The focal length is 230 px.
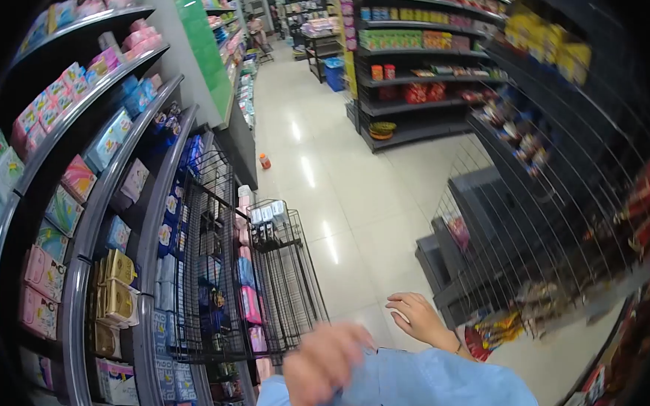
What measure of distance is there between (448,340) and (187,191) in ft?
3.638

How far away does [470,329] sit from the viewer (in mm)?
914

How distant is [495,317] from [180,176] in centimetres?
172.5

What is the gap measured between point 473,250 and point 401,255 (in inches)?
28.57

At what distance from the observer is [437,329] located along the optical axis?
1.127 ft

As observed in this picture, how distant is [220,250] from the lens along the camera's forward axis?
3.722 feet

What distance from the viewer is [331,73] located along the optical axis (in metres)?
3.001

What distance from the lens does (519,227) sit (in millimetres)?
501

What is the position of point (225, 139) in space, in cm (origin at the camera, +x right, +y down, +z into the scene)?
(-78.4, -50.8, 163.7)

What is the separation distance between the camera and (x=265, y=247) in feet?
3.920

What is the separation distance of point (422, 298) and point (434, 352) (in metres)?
0.119

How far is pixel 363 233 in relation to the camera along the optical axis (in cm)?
171.2

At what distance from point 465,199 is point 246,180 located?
1757 mm

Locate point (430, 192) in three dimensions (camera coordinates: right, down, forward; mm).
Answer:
(973, -102, 1957)

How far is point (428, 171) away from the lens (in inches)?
80.16

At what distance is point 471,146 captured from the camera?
0.674 m

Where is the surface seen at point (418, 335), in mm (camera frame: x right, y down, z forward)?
(180, 254, 357)

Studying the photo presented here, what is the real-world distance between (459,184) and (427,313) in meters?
0.645
